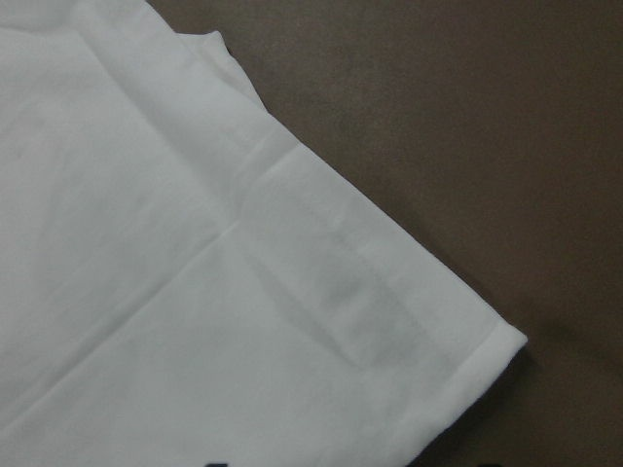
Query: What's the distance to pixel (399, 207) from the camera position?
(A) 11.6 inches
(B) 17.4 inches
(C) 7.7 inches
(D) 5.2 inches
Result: (C)
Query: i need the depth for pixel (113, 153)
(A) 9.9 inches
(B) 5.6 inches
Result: (A)
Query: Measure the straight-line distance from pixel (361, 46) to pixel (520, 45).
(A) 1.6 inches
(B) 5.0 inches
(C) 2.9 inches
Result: (C)
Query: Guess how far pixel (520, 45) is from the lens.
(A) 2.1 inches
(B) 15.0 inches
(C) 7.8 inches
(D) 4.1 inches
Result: (C)
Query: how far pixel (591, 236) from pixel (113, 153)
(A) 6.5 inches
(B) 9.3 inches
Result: (B)
